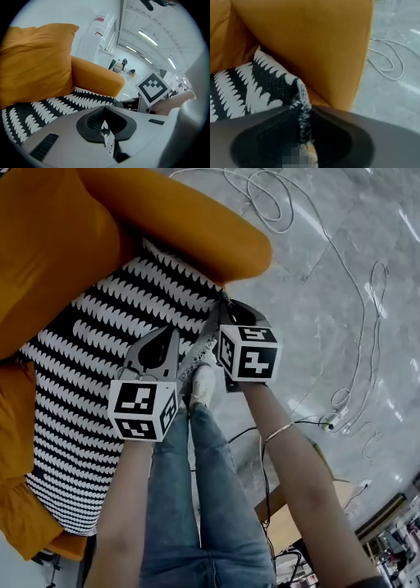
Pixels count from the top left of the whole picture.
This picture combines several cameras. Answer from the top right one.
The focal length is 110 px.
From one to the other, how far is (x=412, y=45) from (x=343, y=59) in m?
0.814

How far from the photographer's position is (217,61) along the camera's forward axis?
22.0cm

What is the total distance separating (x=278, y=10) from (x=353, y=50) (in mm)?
92

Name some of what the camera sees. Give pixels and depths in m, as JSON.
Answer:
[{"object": "blanket", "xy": [243, 85], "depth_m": 0.222}, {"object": "armrest", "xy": [306, 25], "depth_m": 0.090}]

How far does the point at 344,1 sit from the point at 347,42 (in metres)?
0.039

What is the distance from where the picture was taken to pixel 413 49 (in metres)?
0.580

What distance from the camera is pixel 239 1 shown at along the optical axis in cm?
15.5

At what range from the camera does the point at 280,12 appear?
0.098 metres

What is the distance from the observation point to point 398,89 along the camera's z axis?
501 mm

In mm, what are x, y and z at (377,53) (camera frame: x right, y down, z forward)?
(393, -173, 629)

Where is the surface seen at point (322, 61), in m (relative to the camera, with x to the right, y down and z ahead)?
(0.009, -0.023, 0.120)

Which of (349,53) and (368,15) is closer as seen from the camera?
(368,15)

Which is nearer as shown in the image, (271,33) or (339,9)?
(339,9)

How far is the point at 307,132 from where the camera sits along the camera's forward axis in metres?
0.120

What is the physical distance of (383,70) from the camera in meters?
0.568

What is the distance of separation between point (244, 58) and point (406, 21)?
3.865ft

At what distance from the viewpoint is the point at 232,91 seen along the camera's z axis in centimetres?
21.7
